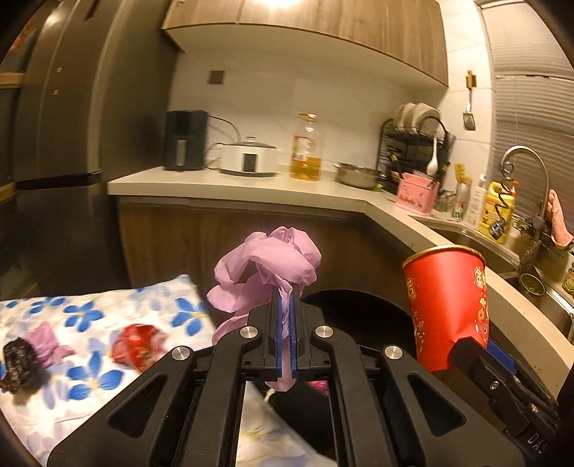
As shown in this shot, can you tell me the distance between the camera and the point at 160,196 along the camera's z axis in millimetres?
693

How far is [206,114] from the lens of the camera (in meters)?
0.946

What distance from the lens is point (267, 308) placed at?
9.4 cm

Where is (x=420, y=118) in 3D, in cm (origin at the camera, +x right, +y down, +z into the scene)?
(67.6, -58.5, 84.5)

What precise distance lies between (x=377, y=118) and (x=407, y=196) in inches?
29.39

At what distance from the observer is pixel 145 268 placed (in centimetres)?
79.3

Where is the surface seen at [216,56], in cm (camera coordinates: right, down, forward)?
(-40.5, -104.6, 93.9)

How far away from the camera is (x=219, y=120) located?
1095 millimetres

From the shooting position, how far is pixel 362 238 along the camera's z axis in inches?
32.53

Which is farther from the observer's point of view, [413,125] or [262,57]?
[262,57]

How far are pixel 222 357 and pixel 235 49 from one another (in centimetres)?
142.7

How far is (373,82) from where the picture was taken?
108.6 cm

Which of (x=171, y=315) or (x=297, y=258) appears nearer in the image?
(x=297, y=258)

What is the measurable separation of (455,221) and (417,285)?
35.46 inches

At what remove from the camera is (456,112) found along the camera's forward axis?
78.7cm

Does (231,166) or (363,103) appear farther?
(363,103)

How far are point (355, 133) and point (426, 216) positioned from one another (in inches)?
30.04

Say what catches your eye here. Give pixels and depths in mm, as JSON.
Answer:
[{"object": "crumpled glove", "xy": [267, 273], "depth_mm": 114}, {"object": "oil bottle", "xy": [306, 147], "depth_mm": 1013}, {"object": "cloth-covered table", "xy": [154, 298], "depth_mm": 387}, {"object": "bin", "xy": [359, 313], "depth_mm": 378}, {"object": "counter", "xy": [251, 185], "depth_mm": 736}]
